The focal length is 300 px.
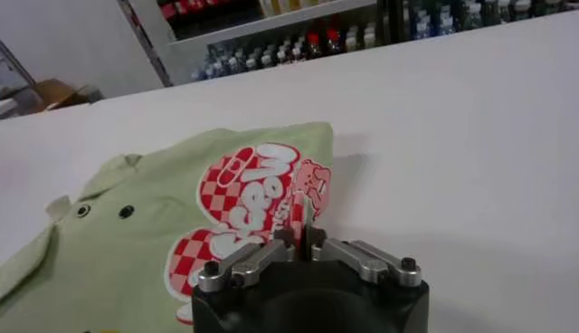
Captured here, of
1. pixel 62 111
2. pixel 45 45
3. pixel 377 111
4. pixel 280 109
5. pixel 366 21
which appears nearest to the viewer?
pixel 377 111

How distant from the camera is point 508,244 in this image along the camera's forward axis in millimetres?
190

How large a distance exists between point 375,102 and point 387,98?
0.015 metres

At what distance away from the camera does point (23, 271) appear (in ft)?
0.936

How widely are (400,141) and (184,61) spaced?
4.454 feet

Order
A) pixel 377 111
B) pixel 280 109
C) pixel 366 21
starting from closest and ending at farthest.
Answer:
pixel 377 111
pixel 280 109
pixel 366 21

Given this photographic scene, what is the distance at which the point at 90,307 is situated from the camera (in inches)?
9.40

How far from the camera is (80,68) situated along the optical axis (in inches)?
89.74

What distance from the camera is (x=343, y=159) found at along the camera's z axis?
0.968 feet

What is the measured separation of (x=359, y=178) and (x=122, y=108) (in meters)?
0.535

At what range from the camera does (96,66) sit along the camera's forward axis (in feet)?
7.344

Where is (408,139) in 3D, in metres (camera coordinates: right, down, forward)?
(0.112, -0.029, 0.289)

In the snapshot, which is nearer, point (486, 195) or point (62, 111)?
point (486, 195)

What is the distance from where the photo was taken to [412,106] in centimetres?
32.7

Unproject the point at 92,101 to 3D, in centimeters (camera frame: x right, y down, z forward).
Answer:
(-166.8, -56.9, 247.9)

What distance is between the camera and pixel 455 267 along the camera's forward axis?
0.618 feet

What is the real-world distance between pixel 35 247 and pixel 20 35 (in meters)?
2.754

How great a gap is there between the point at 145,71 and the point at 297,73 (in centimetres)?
211.5

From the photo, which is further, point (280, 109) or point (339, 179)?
point (280, 109)

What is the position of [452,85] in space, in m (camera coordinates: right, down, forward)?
(0.180, -0.095, 0.335)

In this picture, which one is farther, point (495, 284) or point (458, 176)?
point (458, 176)

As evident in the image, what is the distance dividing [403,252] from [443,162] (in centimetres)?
9.7

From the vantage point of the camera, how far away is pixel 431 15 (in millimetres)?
1132
